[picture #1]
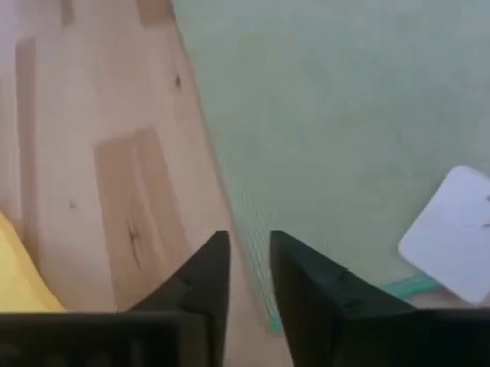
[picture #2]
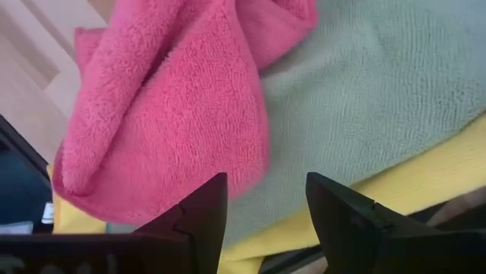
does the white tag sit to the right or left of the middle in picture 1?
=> right
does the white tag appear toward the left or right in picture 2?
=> left
